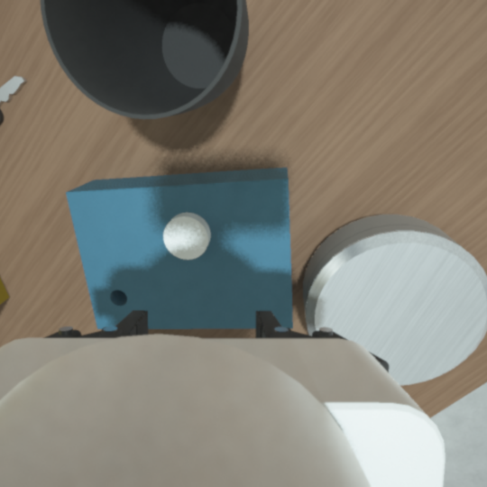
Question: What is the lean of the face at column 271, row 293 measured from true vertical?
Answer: roughly 90°

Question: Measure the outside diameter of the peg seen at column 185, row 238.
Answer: roughly 0.8 inches

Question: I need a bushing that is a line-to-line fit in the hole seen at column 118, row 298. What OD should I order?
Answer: roughly 0.4 inches

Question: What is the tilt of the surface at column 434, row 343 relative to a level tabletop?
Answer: roughly 0°

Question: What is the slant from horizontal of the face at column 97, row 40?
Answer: roughly 87°

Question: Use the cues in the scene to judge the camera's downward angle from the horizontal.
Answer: roughly 69°

